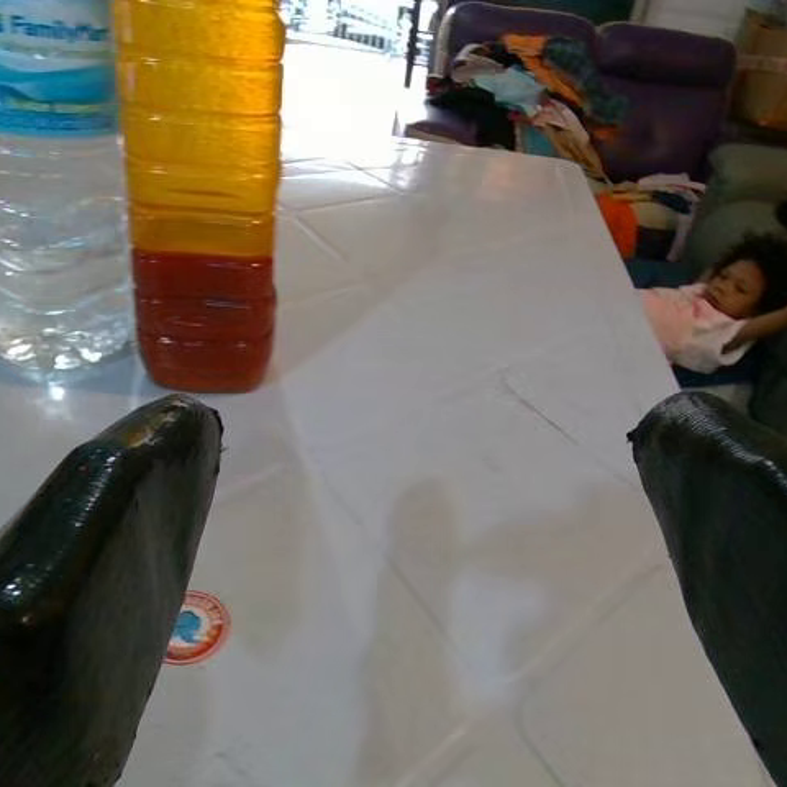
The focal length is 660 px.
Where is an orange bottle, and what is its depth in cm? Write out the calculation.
Position in the image: (199, 182)
Opposite edges: (128, 196), (274, 196)
Size in pixels = 274 - 128 = 146 px
Actual size ≈ 5.1 cm
Depth = focal length · actual size / size in pixels = 660 · 5.1 / 146 = 23.1 cm
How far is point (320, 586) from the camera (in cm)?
20.2
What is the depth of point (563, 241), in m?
0.513
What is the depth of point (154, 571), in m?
0.077
